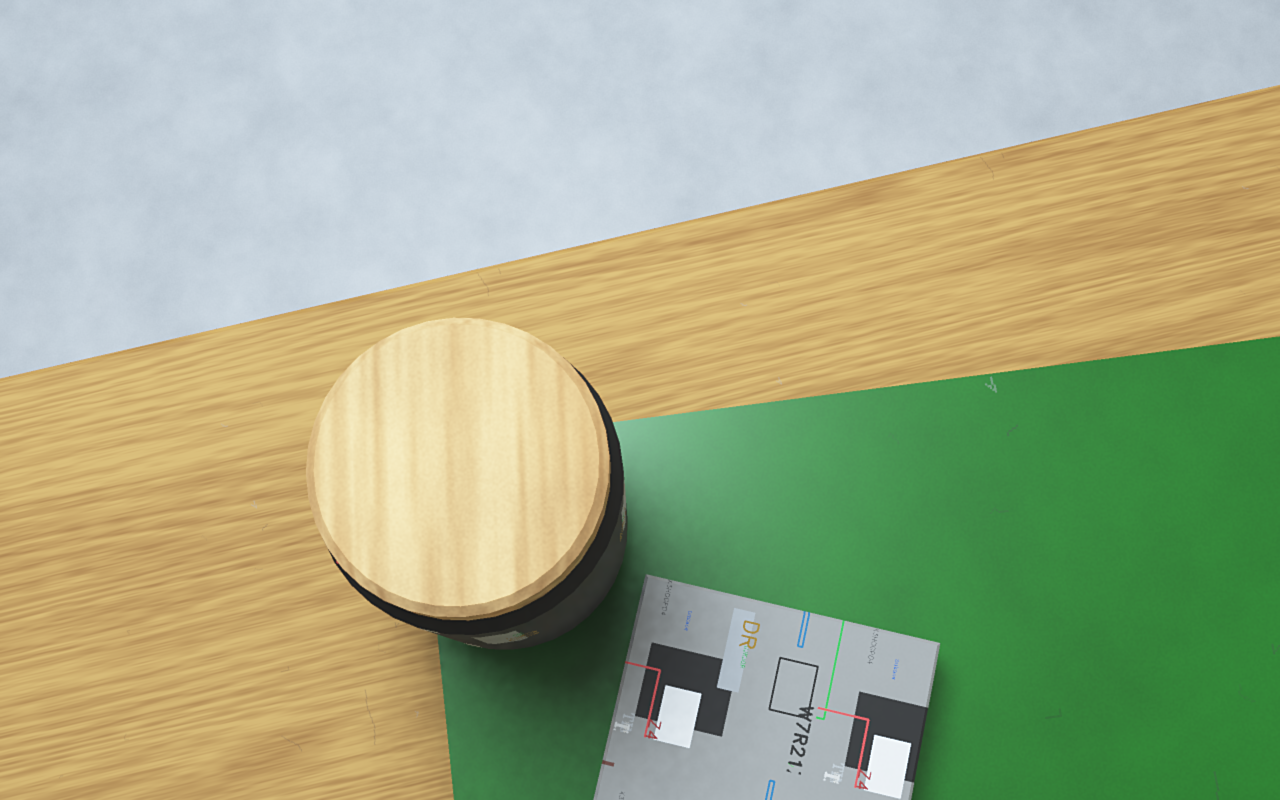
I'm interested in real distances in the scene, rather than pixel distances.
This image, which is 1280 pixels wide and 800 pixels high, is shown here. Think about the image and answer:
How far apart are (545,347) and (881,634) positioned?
13.4 cm

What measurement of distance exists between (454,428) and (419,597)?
0.034 metres

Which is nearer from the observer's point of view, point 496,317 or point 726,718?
point 726,718

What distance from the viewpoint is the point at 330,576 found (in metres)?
0.394

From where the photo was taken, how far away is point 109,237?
1.067 meters

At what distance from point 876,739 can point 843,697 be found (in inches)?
0.52

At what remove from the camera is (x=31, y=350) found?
1.049 m

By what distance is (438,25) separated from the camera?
1102 millimetres

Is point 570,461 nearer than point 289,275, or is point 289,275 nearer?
point 570,461

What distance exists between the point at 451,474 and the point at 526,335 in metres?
0.032

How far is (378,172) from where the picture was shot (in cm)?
107.7

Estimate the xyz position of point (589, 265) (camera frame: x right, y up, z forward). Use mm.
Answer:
(-15, 39, 413)

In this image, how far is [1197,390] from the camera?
403 mm

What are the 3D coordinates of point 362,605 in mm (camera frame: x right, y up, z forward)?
(-77, -57, 393)

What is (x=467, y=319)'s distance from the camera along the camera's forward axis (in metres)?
0.291

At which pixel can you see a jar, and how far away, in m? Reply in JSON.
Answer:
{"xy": [470, 484], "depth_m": 0.283}

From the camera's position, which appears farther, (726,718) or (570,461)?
(726,718)

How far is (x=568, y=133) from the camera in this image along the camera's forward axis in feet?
3.555
